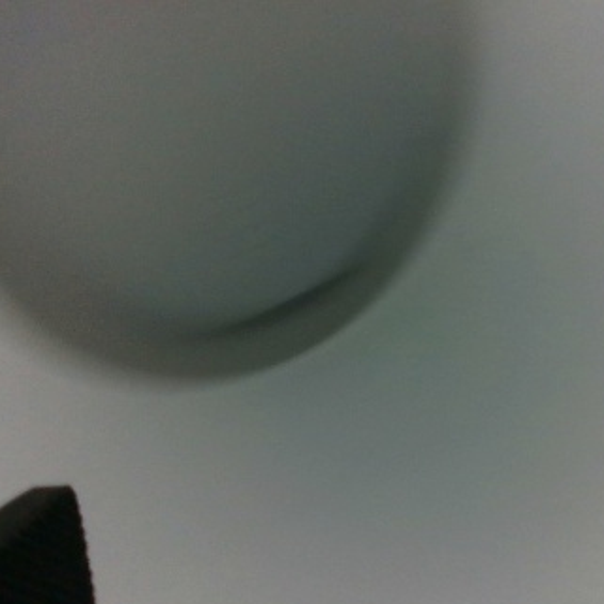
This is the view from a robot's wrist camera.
Q1. gripper has to go right for the grey bowl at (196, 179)? Reply YES or NO.
A1. NO

Q2. Looking at this photo, what's the depth of the grey bowl? Round it.
A2. Around 31 cm

Q3. To point directly at the grey bowl, which way does the arm need to shift in the wrist camera view, upward or downward?
A3. Up

